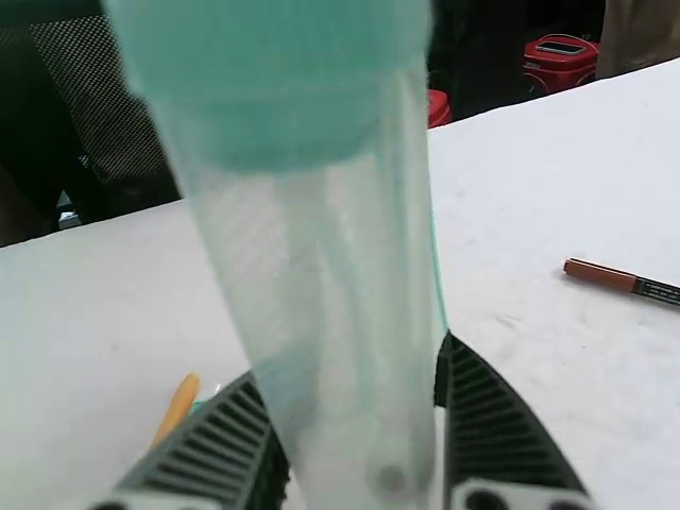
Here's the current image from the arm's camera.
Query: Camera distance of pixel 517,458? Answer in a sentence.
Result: The z-distance from the camera to pixel 517,458 is 0.106 m.
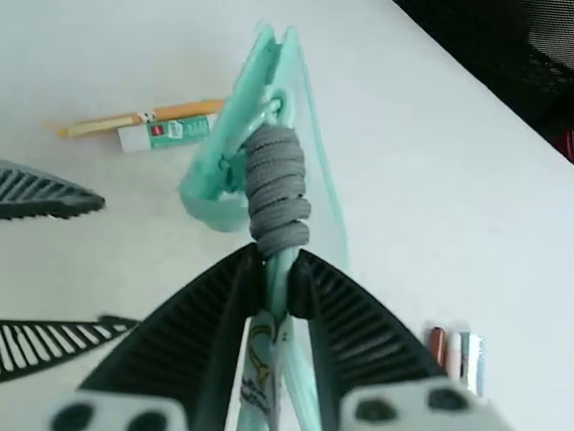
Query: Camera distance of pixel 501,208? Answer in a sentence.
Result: The z-distance from the camera to pixel 501,208 is 0.440 m.
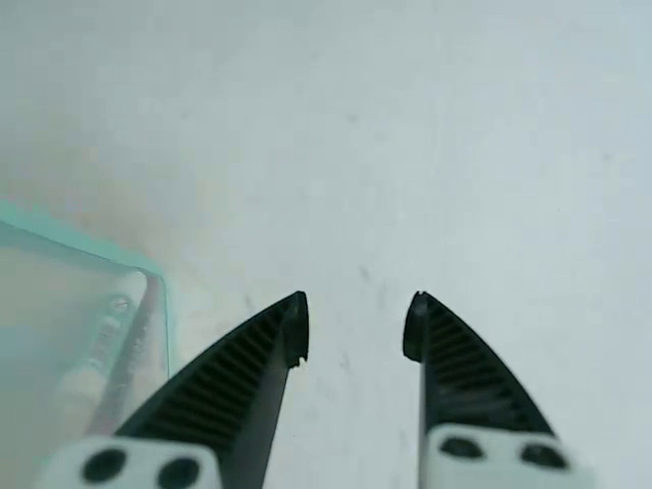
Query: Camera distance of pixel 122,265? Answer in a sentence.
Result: The z-distance from the camera to pixel 122,265 is 0.311 m.
